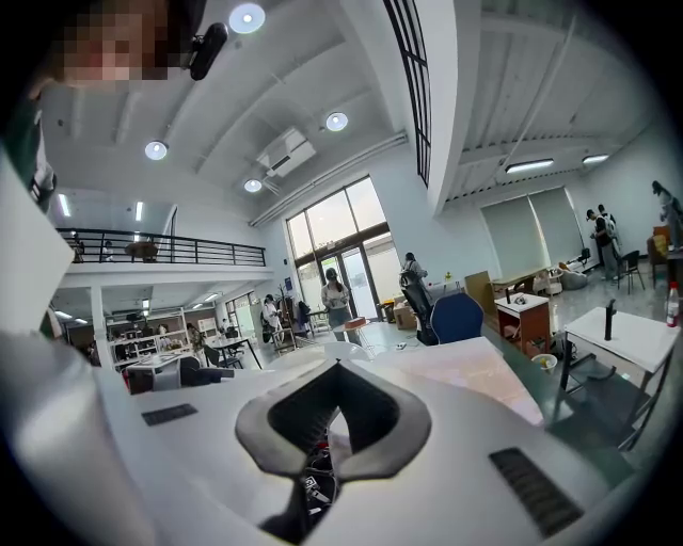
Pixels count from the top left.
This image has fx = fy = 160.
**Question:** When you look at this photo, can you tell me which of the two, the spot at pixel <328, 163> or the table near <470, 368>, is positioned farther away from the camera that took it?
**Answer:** I'd go with the spot at pixel <328, 163>.

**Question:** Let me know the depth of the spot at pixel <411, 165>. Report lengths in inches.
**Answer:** Its depth is about 144.8 in.

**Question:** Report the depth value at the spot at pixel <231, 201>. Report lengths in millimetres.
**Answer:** Its depth is about 4800 mm.

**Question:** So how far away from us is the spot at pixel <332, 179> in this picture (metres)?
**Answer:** Depth: 4.658 m.

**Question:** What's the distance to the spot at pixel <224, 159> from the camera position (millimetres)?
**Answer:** 3396 mm.

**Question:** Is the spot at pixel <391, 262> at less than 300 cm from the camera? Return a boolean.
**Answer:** False

